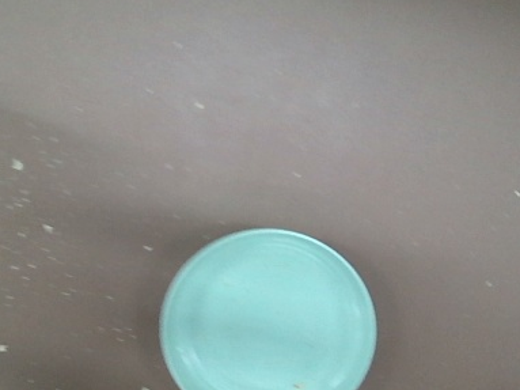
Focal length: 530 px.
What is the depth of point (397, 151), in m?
0.478
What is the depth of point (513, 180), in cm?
47.8
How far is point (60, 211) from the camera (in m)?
0.502
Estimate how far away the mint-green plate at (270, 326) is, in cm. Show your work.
Actual size ≈ 20.0 cm
Edges: (160, 330), (375, 330)
Size in pixels = 375 - 160 = 215 px
Depth = focal length · actual size / size in pixels = 530 · 20.0 / 215 = 49.3 cm
